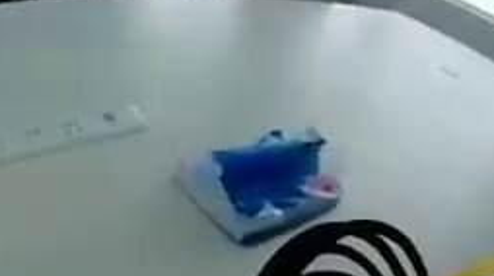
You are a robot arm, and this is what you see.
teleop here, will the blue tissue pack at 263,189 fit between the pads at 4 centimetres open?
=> No
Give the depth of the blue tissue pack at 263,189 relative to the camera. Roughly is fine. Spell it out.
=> Thirty-six centimetres
